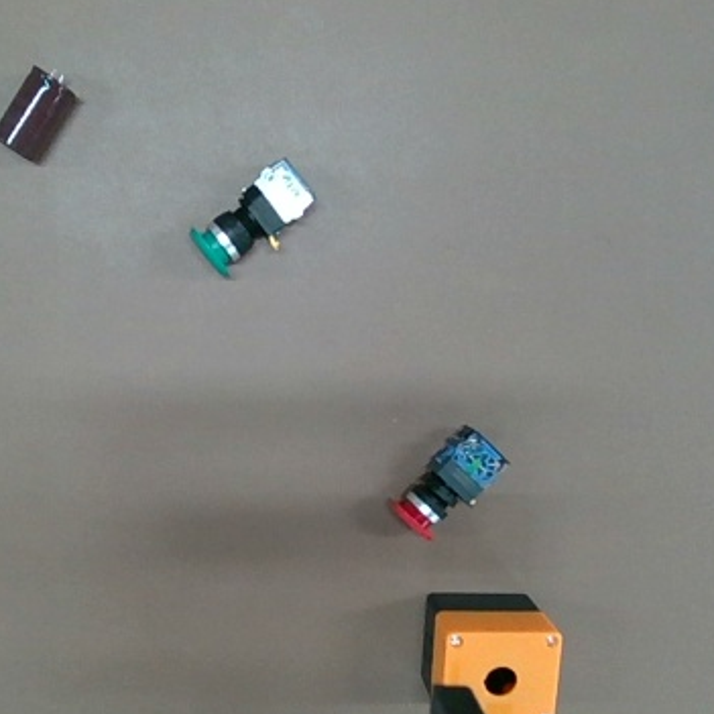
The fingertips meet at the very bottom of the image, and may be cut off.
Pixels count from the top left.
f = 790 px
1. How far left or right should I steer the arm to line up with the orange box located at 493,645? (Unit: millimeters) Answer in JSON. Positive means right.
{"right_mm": 170}
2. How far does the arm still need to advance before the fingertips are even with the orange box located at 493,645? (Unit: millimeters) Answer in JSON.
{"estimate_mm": 341}
